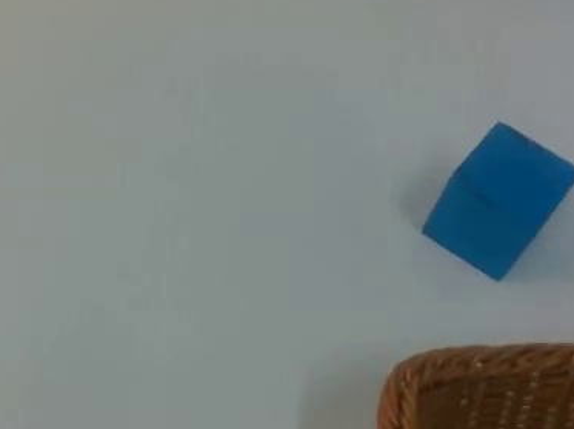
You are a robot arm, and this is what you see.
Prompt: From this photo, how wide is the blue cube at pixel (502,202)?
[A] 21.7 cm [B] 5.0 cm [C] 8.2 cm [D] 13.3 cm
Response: [B] 5.0 cm

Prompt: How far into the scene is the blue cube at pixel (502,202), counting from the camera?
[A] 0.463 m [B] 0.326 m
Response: [A] 0.463 m

